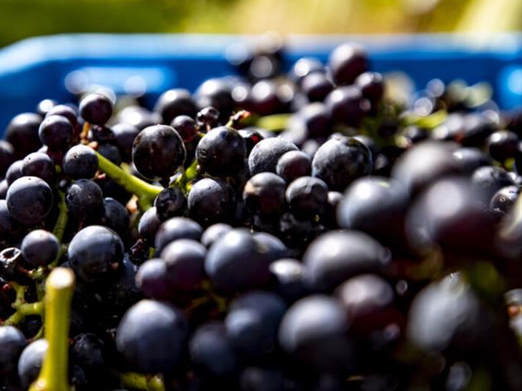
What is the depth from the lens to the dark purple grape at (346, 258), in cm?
23.7
